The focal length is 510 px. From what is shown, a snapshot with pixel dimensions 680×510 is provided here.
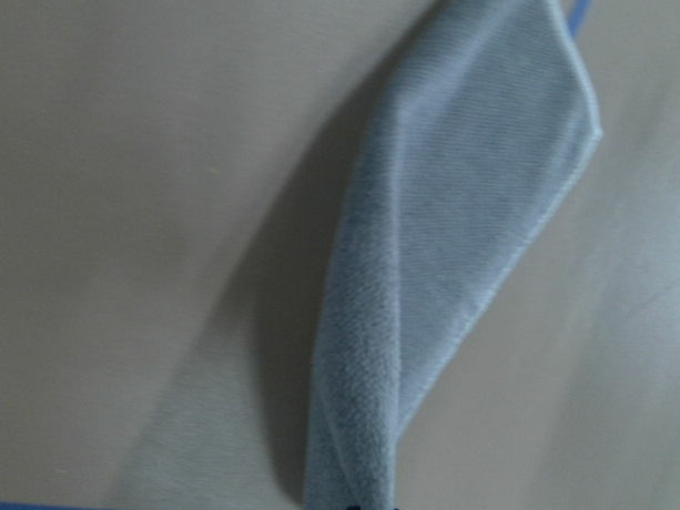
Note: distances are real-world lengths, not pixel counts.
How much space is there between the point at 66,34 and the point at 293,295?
125 millimetres

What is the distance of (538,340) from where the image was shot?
0.324 metres

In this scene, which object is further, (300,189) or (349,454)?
(300,189)

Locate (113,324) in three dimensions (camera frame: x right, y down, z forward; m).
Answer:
(-0.083, 0.025, 0.188)

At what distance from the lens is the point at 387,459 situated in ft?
0.594

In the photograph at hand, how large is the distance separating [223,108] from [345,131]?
0.054m

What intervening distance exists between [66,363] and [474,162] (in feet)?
0.648

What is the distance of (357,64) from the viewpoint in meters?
0.217

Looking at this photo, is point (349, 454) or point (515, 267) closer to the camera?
point (349, 454)

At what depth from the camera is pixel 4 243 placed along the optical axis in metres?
0.166

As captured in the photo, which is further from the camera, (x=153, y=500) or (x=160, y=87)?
(x=153, y=500)

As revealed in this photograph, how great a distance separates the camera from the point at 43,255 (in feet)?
0.565

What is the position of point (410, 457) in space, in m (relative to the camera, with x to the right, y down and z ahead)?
(0.039, 0.111, 0.282)

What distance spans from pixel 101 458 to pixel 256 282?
0.089 metres

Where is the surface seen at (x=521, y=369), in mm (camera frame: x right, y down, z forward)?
(113, 71, 319)

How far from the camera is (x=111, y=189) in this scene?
17.8 centimetres

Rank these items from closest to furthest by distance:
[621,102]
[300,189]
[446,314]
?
1. [300,189]
2. [446,314]
3. [621,102]

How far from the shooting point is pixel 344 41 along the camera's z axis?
0.212 meters

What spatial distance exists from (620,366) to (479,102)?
0.808 feet

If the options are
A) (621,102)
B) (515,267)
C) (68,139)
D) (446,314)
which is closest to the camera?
(68,139)

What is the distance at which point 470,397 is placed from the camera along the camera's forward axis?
0.298m

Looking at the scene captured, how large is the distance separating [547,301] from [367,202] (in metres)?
0.164

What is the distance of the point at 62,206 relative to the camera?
172 millimetres
